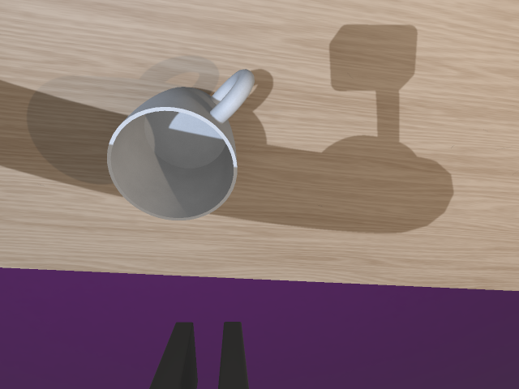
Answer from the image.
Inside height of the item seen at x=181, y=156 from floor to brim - 2.3 in
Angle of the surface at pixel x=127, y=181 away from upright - 2°
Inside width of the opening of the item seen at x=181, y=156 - 2.7 in
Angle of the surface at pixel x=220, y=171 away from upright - 6°
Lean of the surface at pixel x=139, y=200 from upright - 2°
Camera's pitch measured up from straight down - 32°
